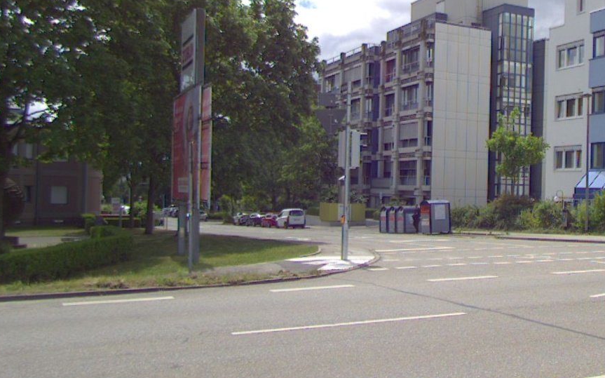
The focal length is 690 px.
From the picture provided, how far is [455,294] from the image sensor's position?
9923mm

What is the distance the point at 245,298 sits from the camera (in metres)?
9.99

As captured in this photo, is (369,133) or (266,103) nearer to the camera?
(266,103)

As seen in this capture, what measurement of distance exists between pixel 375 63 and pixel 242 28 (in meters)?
50.9

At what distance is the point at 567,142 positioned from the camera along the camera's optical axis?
48304 millimetres

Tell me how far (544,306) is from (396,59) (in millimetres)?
61445

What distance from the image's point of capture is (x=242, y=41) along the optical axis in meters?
26.0

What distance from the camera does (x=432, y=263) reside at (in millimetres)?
14833

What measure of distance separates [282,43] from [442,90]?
38.1 m

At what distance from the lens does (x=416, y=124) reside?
6393 centimetres

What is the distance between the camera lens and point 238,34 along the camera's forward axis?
2596cm

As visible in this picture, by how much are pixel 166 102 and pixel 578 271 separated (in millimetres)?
17185

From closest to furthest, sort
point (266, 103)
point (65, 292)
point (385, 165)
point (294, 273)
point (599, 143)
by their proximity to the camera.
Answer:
point (65, 292)
point (294, 273)
point (266, 103)
point (599, 143)
point (385, 165)

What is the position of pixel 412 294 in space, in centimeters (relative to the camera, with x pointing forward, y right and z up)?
(1016, 164, -152)

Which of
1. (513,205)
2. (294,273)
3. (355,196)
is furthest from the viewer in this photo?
(355,196)

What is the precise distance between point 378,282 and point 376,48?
6502 centimetres

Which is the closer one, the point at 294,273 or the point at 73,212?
the point at 294,273

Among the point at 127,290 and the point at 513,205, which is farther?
the point at 513,205

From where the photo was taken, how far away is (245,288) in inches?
432

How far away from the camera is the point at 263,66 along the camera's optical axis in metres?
28.1

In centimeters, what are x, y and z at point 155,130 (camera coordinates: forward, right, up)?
(2556, -512, 202)

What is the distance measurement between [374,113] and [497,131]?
3625 centimetres

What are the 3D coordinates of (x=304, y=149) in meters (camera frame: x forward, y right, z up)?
(76.46, 0.35, 4.24)
